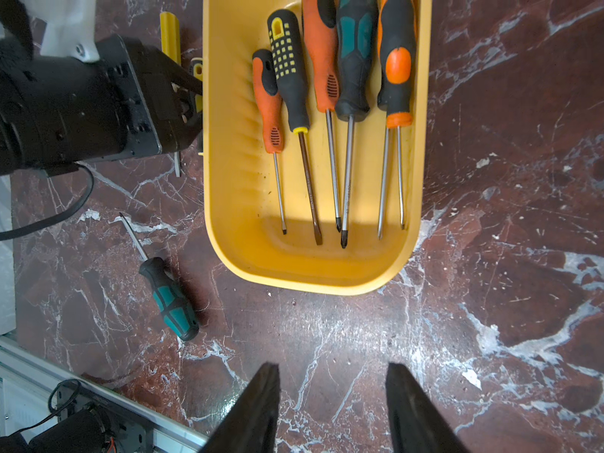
In a y-up frame laid over the photo, is the y component of the offset vector from the green-handled screwdriver seen at (356, 77) toward the teal-handled screwdriver seen at (174, 307) positive or negative?
Answer: Negative
If the wrist camera rolled 180 degrees about its lens axis, on which side of the teal-handled screwdriver seen at (174, 307) would the green-handled screwdriver seen at (356, 77) appear, right or left?
Answer: Left
After turning the printed photo 180 degrees, which side of the green-handled screwdriver seen at (356, 77) is the teal-handled screwdriver seen at (174, 307) on, right or left?
Answer: Right
